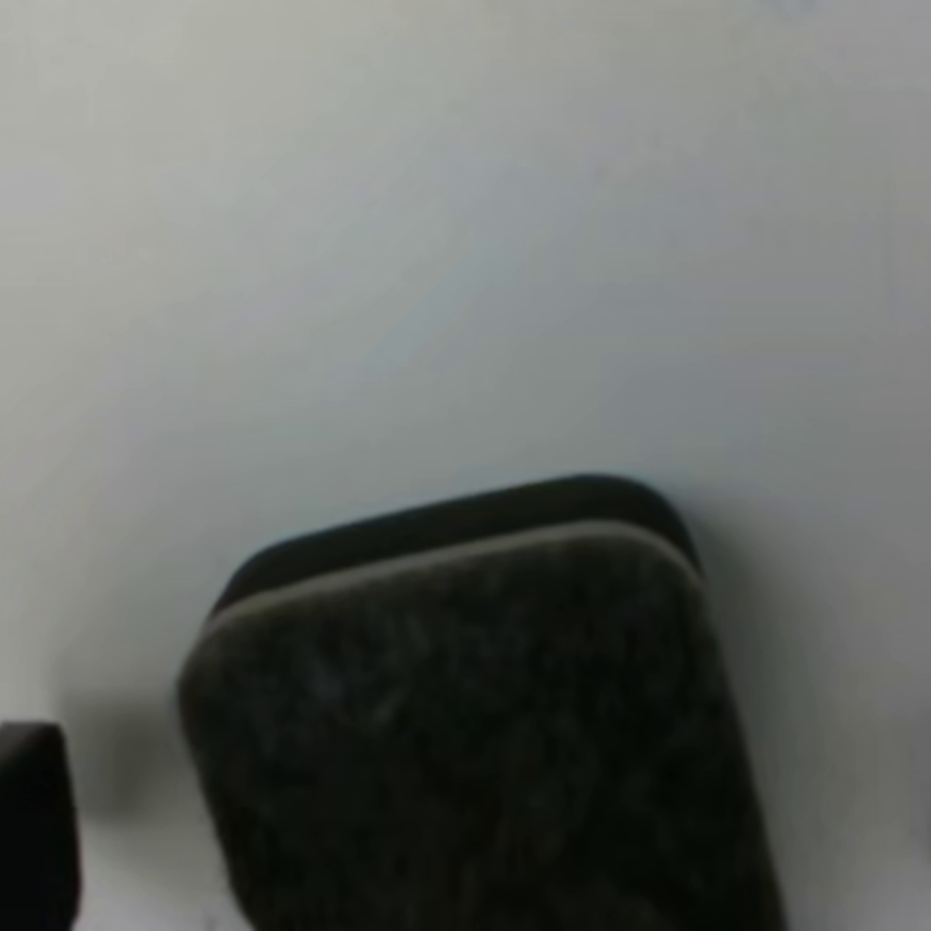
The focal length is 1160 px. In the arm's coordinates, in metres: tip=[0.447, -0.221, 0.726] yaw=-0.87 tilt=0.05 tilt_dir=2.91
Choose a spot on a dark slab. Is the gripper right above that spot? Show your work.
Dark slab: at (476, 720)
Spot straight below the gripper: (517, 774)
Gap right in the picture ≈ -0.004 m
Gap up in the picture ≈ 0.017 m
Picture right, in the arm's axes = (cos(yaw), sin(yaw)) = (cos(-0.87), sin(-0.87)) = (0.645, -0.764)
Picture up, in the arm's axes = (-sin(yaw), cos(yaw)) = (0.764, 0.645)
Move = gap right · picture right + gap up · picture up = -0.004 · (0.645, -0.764) + 0.017 · (0.764, 0.645) = (0.010, 0.014) m
Target = tip + move = (0.447, -0.221) + (0.010, 0.014) = (0.457, -0.207) m
Distance to move = √(0.010² + 0.014²) = 0.017 m
Lined up (within 0.02 m)? 0.017 < 0.02, so yes
